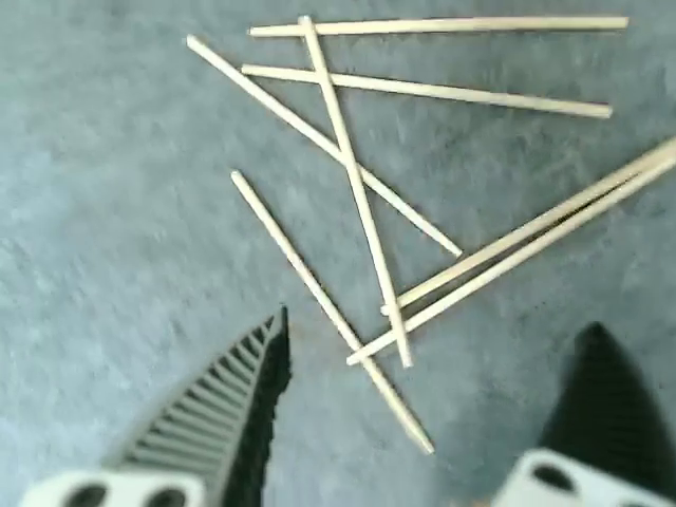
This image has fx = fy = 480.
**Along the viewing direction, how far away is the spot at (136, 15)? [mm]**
about 274mm

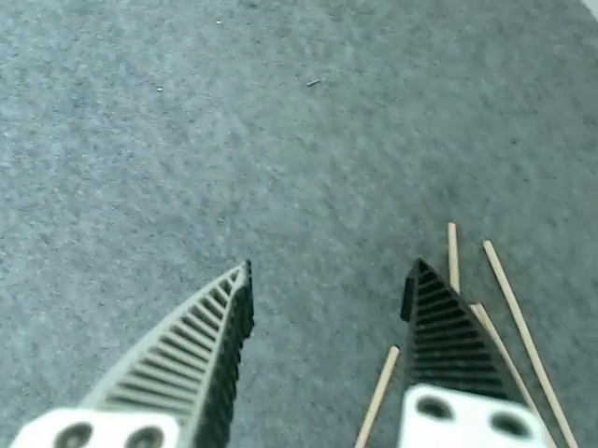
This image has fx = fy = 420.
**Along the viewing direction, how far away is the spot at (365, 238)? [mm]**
about 308mm

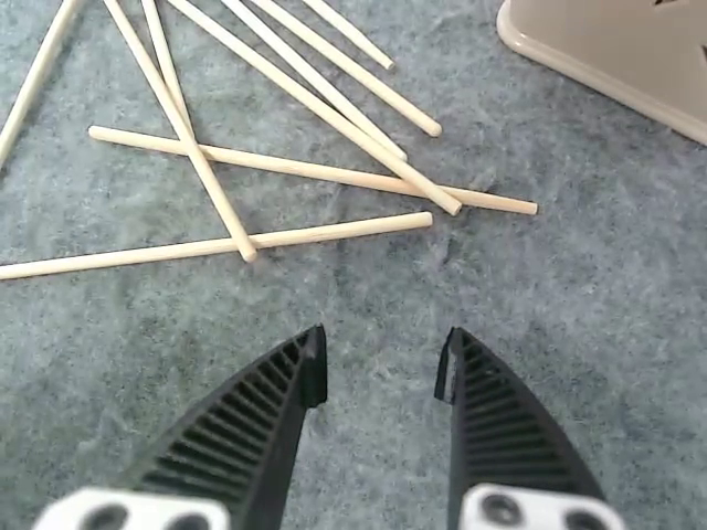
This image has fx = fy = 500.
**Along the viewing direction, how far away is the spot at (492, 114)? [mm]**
about 209mm

